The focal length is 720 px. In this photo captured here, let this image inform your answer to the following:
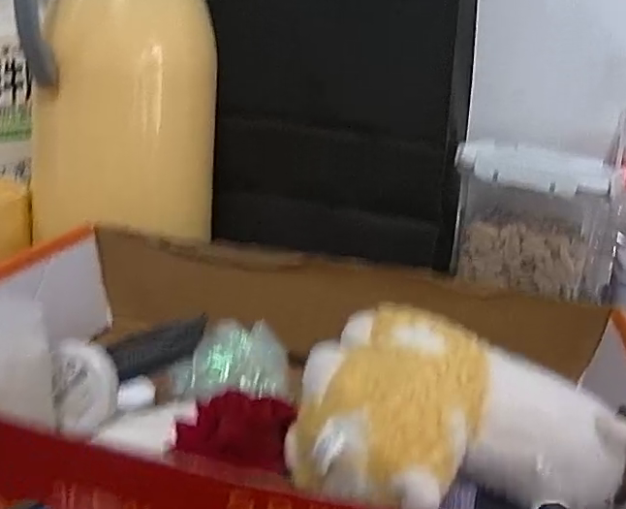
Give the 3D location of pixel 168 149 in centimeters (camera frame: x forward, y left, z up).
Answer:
(49.5, 10.1, 7.4)

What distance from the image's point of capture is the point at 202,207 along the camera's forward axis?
53.5cm

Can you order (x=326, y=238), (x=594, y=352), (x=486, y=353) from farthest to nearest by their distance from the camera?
1. (x=326, y=238)
2. (x=594, y=352)
3. (x=486, y=353)

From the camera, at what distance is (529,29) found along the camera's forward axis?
606 millimetres

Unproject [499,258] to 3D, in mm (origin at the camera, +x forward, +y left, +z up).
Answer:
(530, -140, -1)

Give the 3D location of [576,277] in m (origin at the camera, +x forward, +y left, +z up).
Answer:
(0.508, -0.194, -0.014)

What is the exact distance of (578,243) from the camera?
0.506 meters

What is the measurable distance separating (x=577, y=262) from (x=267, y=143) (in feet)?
0.869

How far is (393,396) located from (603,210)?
0.348 metres

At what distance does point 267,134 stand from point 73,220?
0.182m

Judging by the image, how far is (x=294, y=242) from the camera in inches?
23.62

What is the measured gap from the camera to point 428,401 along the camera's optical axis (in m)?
0.215

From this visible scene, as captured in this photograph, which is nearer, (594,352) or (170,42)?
(594,352)

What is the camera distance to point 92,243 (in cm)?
44.3

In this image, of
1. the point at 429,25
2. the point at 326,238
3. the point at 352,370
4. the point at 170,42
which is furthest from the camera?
the point at 326,238

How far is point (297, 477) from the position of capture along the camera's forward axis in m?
0.223

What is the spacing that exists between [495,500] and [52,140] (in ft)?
1.259

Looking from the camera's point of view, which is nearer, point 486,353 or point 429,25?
point 486,353

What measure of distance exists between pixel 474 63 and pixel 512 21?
66 millimetres

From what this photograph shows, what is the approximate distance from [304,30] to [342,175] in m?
0.123

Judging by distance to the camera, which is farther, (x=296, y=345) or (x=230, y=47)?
(x=230, y=47)

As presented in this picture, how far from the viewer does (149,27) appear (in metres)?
0.467

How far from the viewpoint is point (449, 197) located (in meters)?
0.560
